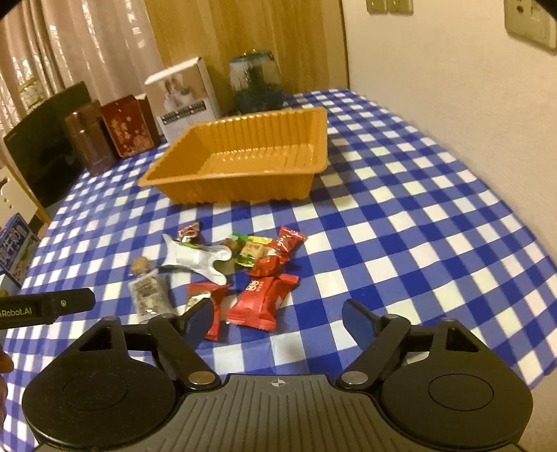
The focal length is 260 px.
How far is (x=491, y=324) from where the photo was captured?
7.18 inches

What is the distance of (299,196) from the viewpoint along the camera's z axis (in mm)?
348

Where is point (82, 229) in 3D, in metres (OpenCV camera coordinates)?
(-0.394, -0.021, 0.415)

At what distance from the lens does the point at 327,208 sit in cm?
33.4

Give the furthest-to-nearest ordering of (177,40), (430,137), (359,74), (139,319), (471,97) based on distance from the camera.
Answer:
(359,74), (177,40), (430,137), (471,97), (139,319)

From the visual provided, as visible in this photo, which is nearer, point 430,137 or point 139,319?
point 139,319

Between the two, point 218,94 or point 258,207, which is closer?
point 258,207

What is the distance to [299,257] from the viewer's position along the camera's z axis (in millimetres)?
287

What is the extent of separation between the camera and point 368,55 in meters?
0.513

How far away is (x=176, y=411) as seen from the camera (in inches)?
1.76

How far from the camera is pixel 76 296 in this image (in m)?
0.158

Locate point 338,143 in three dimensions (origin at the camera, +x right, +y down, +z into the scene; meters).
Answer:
(0.110, -0.178, 0.449)

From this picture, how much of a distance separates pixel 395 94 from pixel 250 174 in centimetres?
43.1

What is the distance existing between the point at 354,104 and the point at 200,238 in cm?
51.3

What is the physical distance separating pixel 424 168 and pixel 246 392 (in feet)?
1.388

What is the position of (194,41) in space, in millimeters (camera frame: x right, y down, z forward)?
(-218, -519, 506)

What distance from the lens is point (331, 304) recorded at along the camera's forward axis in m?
0.241

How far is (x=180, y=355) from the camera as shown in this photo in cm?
6.7

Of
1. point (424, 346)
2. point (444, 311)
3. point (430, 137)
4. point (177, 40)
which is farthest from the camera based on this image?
point (177, 40)

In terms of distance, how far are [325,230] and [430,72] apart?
0.372 m

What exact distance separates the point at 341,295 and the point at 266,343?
85 millimetres

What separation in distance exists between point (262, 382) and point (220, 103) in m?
0.745

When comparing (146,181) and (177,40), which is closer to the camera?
(146,181)
